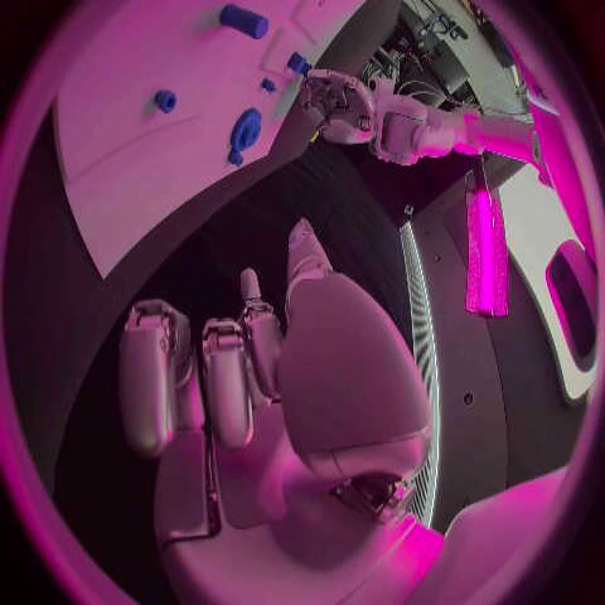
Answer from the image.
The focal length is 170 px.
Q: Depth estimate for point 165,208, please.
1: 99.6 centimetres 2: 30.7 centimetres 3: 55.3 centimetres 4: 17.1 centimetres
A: 4: 17.1 centimetres
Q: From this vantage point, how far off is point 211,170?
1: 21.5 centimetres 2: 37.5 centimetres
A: 1: 21.5 centimetres
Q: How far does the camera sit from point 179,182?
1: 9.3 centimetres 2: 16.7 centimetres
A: 2: 16.7 centimetres
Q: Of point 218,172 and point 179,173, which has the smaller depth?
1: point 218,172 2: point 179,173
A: 2: point 179,173
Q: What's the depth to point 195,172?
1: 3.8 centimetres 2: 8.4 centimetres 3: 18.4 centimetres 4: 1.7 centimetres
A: 3: 18.4 centimetres
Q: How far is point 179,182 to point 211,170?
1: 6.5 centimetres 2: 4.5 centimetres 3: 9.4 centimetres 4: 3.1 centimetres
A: 1: 6.5 centimetres
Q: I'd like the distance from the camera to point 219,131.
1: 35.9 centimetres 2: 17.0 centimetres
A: 2: 17.0 centimetres
